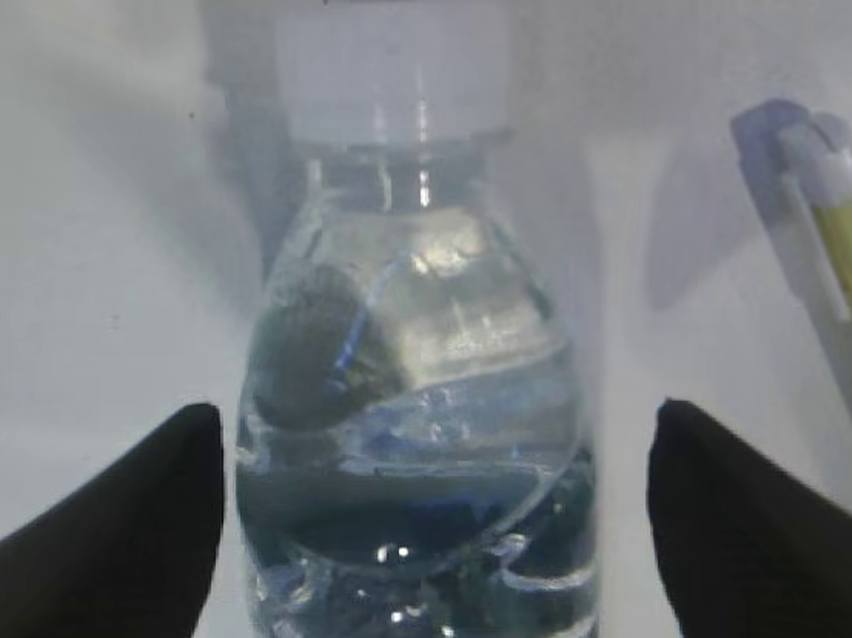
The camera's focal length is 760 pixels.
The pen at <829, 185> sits 8.1cm from the gripper's fingertips.
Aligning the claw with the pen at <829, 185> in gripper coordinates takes 6.7cm to the right and 3.8cm up.
